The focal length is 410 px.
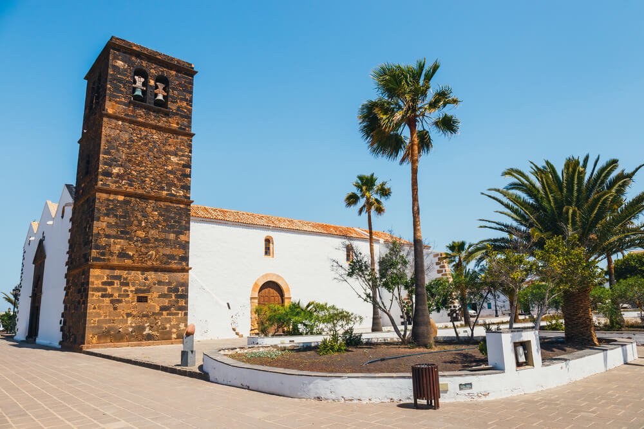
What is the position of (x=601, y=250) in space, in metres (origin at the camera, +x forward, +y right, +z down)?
(12.52, 8.56, 1.10)

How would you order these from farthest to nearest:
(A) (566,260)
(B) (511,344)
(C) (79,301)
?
(C) (79,301), (A) (566,260), (B) (511,344)

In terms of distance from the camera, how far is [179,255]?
17.8 m

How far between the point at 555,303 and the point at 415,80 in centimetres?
2042

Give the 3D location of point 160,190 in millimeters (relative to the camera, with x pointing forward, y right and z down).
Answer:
(17688, -7001, -1058)

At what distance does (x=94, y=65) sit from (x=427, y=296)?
17.7m

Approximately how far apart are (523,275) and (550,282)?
1.05 meters

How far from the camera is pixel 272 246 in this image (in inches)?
944

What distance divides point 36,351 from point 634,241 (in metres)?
21.7

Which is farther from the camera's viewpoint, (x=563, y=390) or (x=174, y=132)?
(x=174, y=132)

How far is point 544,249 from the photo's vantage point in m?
11.2

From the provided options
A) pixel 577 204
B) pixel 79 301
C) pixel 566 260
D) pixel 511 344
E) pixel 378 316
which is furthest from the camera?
pixel 378 316

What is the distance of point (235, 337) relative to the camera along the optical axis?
66.2 ft

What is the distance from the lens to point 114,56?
1731cm

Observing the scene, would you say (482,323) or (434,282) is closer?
(434,282)

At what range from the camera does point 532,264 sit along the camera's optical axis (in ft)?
33.9

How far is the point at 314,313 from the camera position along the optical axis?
19.3 meters

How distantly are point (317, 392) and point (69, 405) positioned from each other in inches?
165

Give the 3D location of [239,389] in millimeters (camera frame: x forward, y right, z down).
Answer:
(8258, -1670, 3535)

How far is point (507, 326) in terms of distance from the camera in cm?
2384

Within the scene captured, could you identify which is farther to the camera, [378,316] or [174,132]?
[378,316]

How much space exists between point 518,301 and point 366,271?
1809 centimetres

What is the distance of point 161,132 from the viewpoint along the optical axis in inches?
715
